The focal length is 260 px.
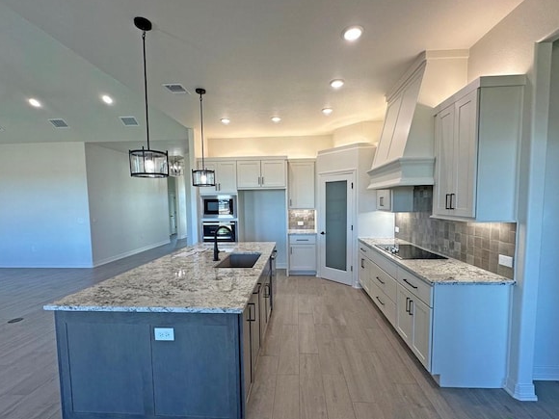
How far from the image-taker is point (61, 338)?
1.71 metres

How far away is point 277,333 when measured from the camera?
10.0 feet

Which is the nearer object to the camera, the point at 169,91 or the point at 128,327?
the point at 128,327

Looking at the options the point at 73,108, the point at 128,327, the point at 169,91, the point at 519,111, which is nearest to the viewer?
the point at 128,327

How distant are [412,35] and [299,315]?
3.37 m

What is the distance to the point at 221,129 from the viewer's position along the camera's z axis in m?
5.40

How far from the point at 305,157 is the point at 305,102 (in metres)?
1.87

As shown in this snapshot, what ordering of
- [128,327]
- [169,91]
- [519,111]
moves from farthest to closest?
[169,91], [519,111], [128,327]

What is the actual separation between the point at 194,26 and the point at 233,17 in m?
0.37

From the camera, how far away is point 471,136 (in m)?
2.16

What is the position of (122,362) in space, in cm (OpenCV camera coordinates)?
(-102, 100, 170)

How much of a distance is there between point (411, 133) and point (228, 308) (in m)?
2.53

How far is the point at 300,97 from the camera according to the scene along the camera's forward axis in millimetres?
3842

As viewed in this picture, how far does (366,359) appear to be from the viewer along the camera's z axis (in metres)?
2.53

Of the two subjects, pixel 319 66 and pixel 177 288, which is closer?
pixel 177 288

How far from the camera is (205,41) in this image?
2515 mm

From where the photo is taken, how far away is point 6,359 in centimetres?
267

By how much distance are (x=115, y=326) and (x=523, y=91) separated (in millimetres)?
3365

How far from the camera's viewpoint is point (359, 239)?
4441 millimetres

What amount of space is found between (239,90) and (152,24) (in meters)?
1.44

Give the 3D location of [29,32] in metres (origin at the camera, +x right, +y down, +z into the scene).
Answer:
(-3.36, -2.38, 3.67)

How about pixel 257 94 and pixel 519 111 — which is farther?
pixel 257 94

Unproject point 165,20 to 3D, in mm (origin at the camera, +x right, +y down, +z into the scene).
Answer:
(-931, -1539, 2213)
